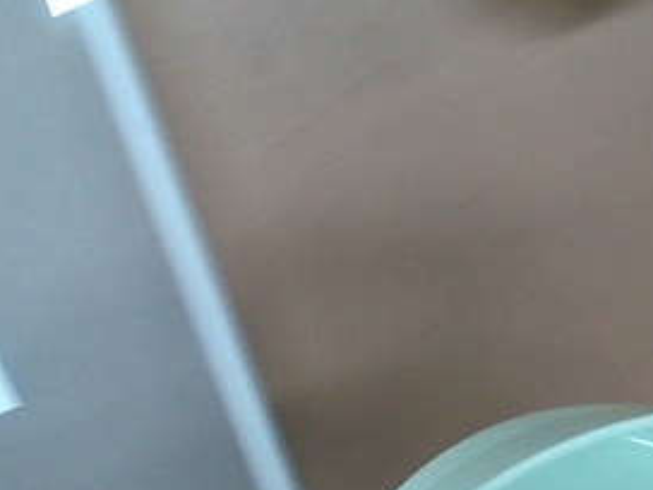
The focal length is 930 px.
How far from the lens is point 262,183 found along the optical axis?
1.192 ft

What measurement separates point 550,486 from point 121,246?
233mm

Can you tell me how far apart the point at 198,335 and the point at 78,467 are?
7.5 centimetres

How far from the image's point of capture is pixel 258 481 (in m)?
0.384

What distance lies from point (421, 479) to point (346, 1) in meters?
0.231

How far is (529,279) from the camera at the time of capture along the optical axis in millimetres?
376

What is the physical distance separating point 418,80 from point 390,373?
0.380 ft

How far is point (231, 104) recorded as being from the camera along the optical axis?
35.8 centimetres

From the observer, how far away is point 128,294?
1.205 feet

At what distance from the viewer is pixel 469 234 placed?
37.2cm

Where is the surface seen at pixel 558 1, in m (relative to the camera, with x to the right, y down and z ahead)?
(0.087, -0.090, 0.359)

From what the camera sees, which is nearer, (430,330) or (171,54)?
(171,54)

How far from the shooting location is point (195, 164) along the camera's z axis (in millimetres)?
360

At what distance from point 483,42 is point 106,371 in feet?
0.635

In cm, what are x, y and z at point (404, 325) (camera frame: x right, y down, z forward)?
(3.2, 3.3, 37.6)

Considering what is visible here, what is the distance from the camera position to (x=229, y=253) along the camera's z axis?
14.44 inches

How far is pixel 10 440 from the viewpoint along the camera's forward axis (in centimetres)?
37.4

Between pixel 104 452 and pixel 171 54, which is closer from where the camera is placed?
pixel 171 54

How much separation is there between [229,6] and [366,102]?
60 mm

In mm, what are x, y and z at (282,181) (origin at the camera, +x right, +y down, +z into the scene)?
(-17, -23, 363)

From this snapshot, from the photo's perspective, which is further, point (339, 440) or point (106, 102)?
point (339, 440)
